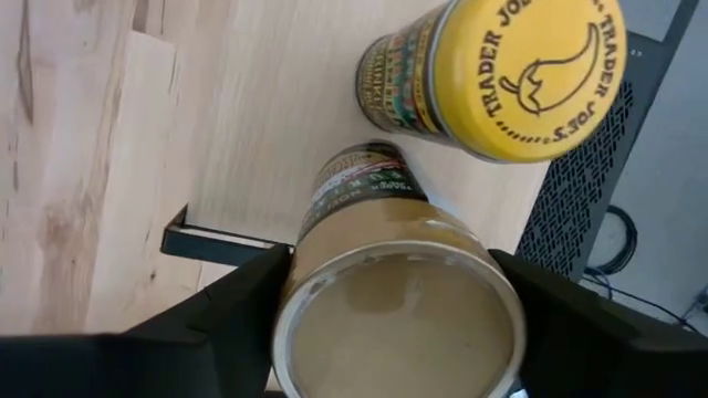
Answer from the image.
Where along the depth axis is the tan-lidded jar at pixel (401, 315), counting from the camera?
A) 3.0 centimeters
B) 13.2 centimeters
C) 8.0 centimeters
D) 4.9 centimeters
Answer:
C) 8.0 centimeters
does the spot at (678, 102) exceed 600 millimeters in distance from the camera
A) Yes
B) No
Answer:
A) Yes
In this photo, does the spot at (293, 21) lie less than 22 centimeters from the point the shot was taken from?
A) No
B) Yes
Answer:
B) Yes
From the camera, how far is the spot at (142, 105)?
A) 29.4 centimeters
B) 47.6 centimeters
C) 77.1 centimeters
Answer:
A) 29.4 centimeters
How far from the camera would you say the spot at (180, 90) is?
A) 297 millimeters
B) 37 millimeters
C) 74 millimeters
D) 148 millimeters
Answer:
A) 297 millimeters
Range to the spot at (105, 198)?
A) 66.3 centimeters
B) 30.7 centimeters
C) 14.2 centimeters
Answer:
B) 30.7 centimeters
